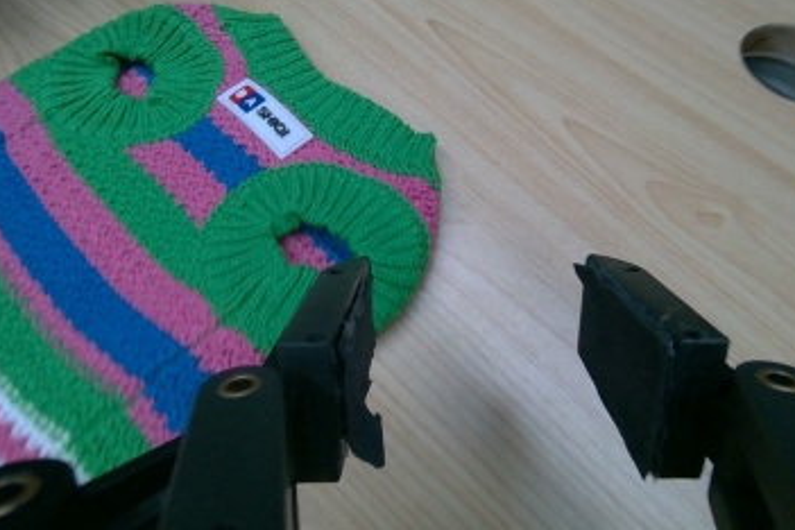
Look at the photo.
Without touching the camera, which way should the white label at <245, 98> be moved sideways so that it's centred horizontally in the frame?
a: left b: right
b: right
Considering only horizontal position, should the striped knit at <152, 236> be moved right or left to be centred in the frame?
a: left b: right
b: right
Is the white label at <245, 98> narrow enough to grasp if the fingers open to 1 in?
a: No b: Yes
b: Yes
